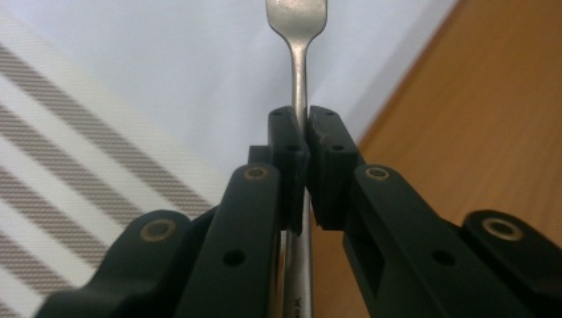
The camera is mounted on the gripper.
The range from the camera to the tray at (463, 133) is 158 millimetres.
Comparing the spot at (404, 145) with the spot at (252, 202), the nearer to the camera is the spot at (252, 202).
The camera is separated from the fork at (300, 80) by 107 millimetres.
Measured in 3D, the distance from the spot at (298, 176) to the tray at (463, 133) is 120 millimetres.
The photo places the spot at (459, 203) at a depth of 153 millimetres.
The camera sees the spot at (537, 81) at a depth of 164 millimetres.
